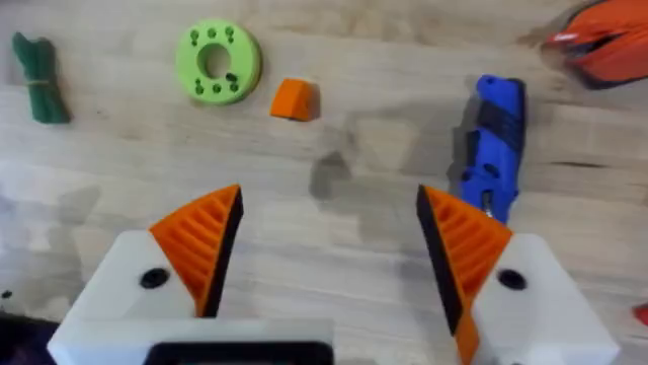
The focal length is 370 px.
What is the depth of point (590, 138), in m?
0.375
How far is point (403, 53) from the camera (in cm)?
38.6
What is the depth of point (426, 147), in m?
0.393
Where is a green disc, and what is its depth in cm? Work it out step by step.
Pixel: (221, 90)
Opposite edges: (176, 61), (260, 61)
Span in pixels = 260 - 176 = 84 px
True span ~ 9.0 cm
Distance = focal length * true span / span in pixels = 370 * 9.0 / 84 = 39.6 cm
